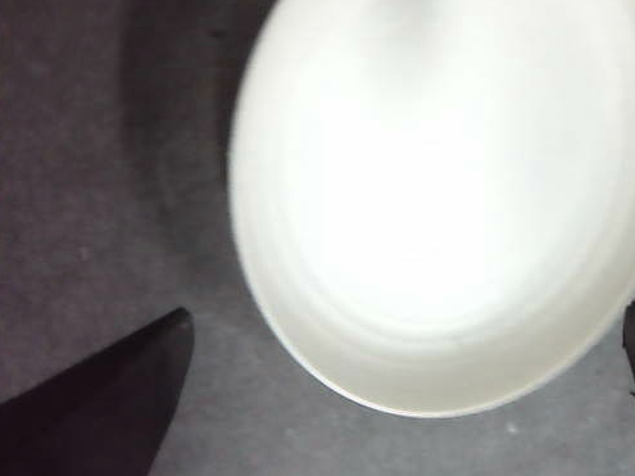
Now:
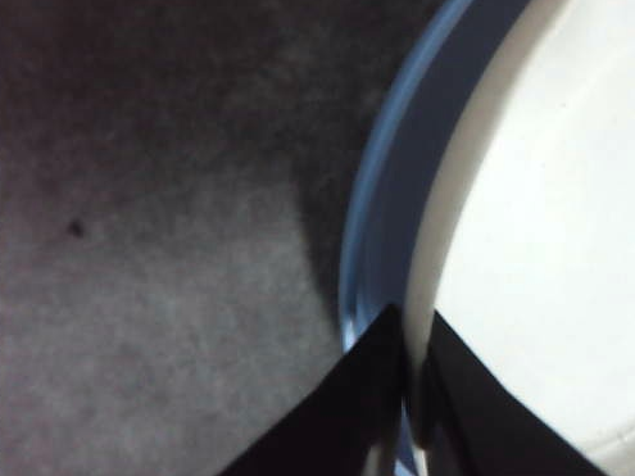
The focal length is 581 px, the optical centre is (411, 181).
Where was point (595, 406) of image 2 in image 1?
out of view
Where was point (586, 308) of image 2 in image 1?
out of view
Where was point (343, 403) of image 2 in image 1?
on the gripper
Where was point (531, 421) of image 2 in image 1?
on the gripper
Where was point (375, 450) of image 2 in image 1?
on the gripper
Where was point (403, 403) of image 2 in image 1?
on the gripper
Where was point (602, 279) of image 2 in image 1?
out of view
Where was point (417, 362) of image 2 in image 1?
on the gripper
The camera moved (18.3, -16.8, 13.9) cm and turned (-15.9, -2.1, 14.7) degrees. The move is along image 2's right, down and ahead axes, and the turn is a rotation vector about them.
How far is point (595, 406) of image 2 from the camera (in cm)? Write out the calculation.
Match in image 1: out of view, so can't triangulate
Estimated depth: about 18.9 cm
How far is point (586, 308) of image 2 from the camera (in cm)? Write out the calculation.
Match in image 1: out of view, so can't triangulate
Estimated depth: about 17.0 cm
